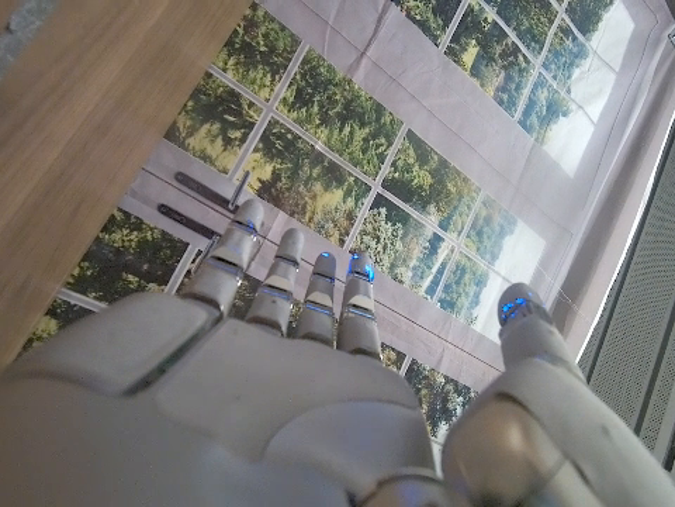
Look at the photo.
Input: Depth reading at point (601,245)? Answer in a sentence.
Output: It's 25.0 inches away.
Input: Please estimate how far point (44,197) lies from point (639,154). Tell me briefly.
Output: 40.7 inches or so.
Input: Estimate the distance from the camera to point (44,197). Tell me briefly.
Output: Maybe 11.0 inches.
Input: What's the distance to point (622,83) from the camera position? Answer in a sentence.
Output: I'd estimate 26.3 inches.
Input: Quick one: depth of point (591,71)? Answer in a sentence.
Output: That's 25.3 inches.
Input: Between point (639,154) and point (660,275), which is at greater depth? Answer in a sentence.
Output: Point (660,275), it's more distant.
Input: What distance is point (49,230) from the camera at? Answer in a sentence.
Output: It's 12.4 inches away.
